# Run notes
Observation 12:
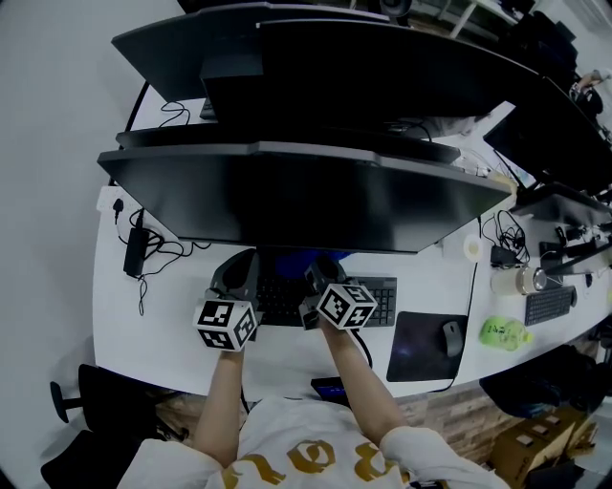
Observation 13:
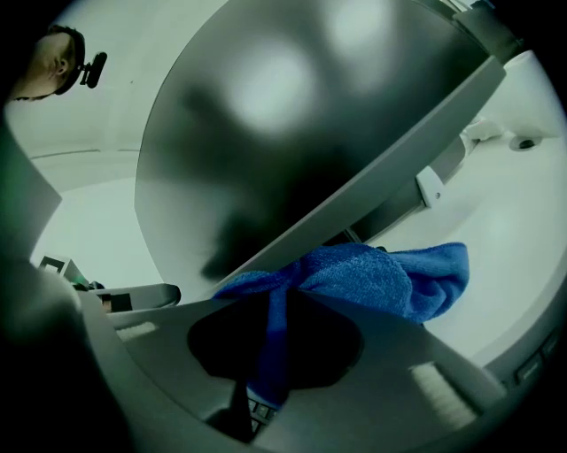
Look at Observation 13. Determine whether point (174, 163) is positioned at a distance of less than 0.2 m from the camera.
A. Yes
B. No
A
